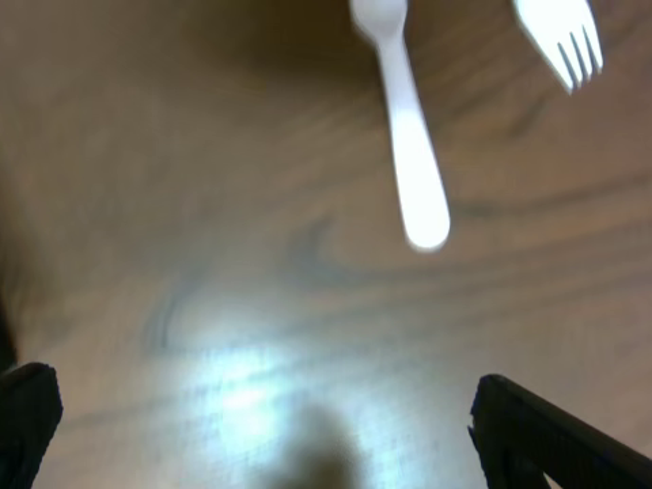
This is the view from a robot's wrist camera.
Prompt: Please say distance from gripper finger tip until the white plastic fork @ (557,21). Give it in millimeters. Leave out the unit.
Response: 216

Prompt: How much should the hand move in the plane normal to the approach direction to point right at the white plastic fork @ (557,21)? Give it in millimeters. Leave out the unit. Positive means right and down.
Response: (133, -80)

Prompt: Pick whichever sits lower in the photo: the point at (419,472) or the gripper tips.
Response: the point at (419,472)

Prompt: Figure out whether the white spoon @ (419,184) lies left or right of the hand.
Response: right

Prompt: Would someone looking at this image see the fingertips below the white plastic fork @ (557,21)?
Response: yes

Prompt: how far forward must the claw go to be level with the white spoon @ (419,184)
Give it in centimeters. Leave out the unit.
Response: 14

